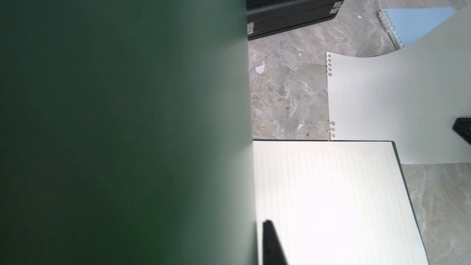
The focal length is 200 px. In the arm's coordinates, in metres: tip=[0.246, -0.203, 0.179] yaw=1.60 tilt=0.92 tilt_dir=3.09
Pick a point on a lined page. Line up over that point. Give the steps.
Lined page: at (332, 197)
Spot straight below the gripper: (241, 221)
Error right in the picture: about 0.122 m
Error up in the picture: about 0.025 m
Picture right, in the arm's axes = (cos(yaw), sin(yaw)) = (cos(1.60), sin(1.60)) = (-0.029, 1.000)
Picture up, in the arm's axes = (-sin(yaw), cos(yaw)) = (-1.000, -0.029)
Move = error right * picture right + error up * picture up = 0.122 * (-0.029, 1.000) + 0.025 * (-1.000, -0.029) = (-0.029, 0.121) m
Goal = tip + move = (0.246, -0.203) + (-0.029, 0.121) = (0.217, -0.082) m
Length of the move = sqrt((-0.029)^2 + 0.121^2) = 0.124 m
Lined up to begin with (within 0.02 m)? 0.124 >= 0.02, so no
